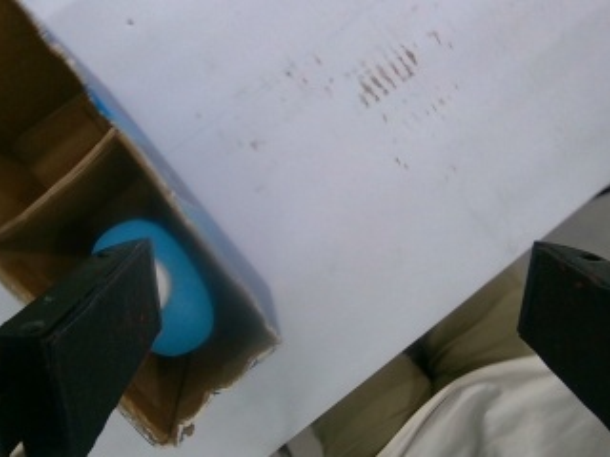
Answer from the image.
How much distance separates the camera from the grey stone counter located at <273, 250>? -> I'd need a view that shows the grey stone counter, and this one doesn't.
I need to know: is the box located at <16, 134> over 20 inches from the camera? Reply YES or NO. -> NO
